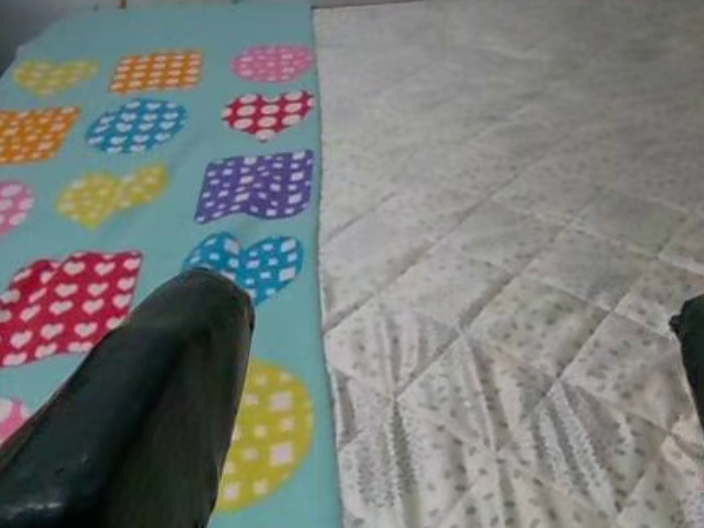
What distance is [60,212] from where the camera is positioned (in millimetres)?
779

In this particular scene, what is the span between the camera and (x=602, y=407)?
0.517 m

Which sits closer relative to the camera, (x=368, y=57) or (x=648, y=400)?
(x=648, y=400)

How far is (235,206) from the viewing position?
0.768 meters

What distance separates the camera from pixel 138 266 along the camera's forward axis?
0.695 metres

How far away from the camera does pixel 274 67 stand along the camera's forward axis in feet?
3.423

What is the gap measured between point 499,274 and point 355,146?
0.989 ft

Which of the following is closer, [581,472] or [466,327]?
[581,472]

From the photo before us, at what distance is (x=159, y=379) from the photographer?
70mm

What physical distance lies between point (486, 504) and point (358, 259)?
29.8 cm

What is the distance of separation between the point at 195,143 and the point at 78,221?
0.189m

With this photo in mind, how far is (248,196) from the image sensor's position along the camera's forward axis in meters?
0.781

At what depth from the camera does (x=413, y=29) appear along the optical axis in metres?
1.145

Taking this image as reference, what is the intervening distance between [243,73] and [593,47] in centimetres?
56.5

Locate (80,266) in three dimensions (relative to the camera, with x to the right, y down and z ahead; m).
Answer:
(-0.278, 0.003, 0.702)

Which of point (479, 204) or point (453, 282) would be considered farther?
point (479, 204)

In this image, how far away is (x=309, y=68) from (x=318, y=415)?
65.9 cm

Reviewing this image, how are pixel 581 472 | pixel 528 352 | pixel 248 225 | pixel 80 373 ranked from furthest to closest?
1. pixel 248 225
2. pixel 528 352
3. pixel 581 472
4. pixel 80 373

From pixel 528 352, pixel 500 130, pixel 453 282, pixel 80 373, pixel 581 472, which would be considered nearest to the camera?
pixel 80 373

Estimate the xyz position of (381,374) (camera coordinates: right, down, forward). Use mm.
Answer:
(26, 97, 567)

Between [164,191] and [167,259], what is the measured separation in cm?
13.2

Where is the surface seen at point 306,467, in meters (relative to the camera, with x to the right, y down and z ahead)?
(-0.034, 0.155, 0.498)

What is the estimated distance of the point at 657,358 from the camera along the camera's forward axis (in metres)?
0.547
